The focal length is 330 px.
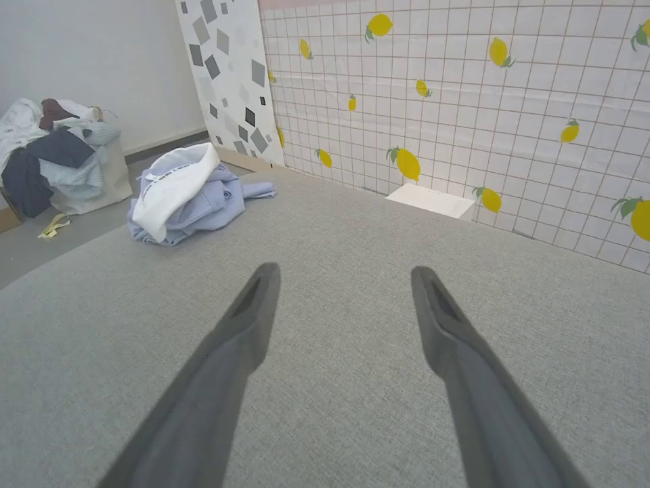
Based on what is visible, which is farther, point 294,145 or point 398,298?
point 294,145

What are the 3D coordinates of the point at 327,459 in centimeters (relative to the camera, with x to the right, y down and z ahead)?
(0.2, 13.3, 20.6)

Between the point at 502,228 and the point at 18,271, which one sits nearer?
the point at 502,228

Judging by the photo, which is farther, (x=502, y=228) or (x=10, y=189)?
(x=10, y=189)

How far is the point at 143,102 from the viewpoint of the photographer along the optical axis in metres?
1.75

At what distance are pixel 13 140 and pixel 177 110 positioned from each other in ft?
2.77

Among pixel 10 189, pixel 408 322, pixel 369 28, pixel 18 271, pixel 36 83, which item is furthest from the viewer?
pixel 36 83

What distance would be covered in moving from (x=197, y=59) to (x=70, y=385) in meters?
1.50

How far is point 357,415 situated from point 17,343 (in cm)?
34.8

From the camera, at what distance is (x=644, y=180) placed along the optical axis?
63.9 centimetres

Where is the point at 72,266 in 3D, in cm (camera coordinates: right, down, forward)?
(-32.4, 2.8, 43.1)

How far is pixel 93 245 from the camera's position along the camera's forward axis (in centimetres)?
47.4

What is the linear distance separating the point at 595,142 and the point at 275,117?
3.305ft

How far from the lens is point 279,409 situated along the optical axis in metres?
0.23

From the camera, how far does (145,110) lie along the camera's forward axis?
176.8 centimetres

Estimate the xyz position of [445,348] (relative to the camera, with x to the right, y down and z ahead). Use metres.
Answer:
(0.029, 0.025, 0.080)

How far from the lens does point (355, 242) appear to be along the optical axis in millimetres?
390

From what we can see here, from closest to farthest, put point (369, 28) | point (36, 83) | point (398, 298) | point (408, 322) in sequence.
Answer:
point (408, 322) < point (398, 298) < point (369, 28) < point (36, 83)

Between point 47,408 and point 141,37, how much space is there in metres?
1.90

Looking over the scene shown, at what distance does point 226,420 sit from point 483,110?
891 mm

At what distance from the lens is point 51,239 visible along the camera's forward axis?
1.25 m

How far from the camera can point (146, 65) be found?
169.0cm

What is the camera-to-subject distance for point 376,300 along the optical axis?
30.7cm
